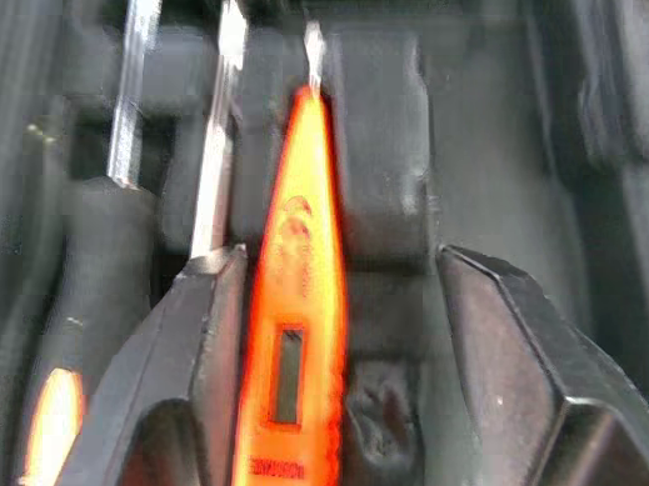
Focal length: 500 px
Point (454, 78) — depth in inches?
Answer:
Roughly 5.2 in from the viewpoint.
Point (328, 58) — depth in inches?
Answer:
Roughly 4.4 in from the viewpoint.
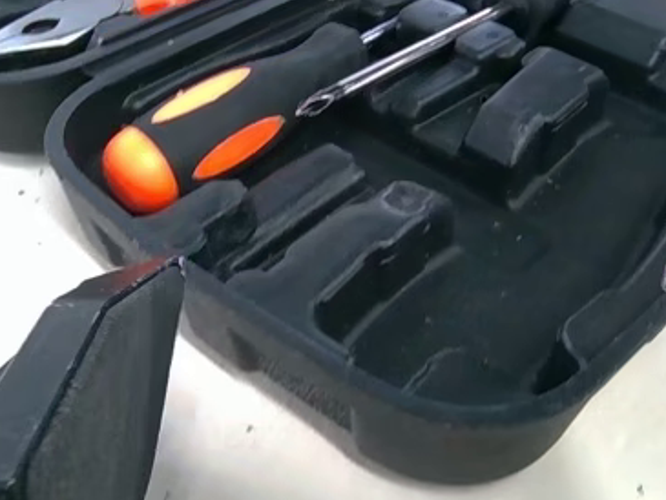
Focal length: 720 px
Point (70, 35) — depth in inches?
Answer:
Roughly 8.2 in from the viewpoint.
Point (590, 389) — depth in inches?
Answer:
Roughly 4.8 in from the viewpoint.
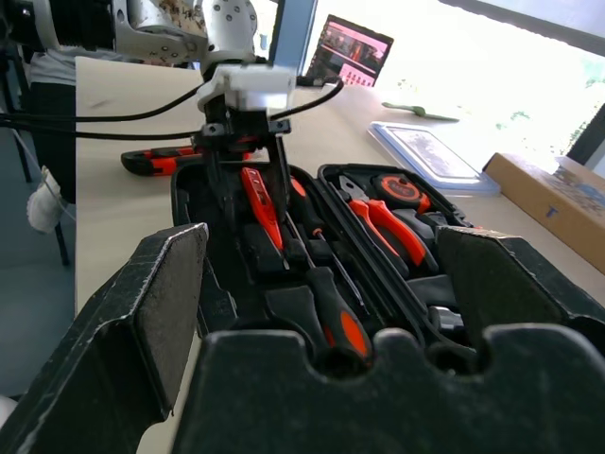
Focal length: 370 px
Point (312, 304) — depth in inches?
Answer:
Roughly 10.0 in from the viewpoint.
Point (383, 270) — depth in inches?
Answer:
Roughly 11.6 in from the viewpoint.
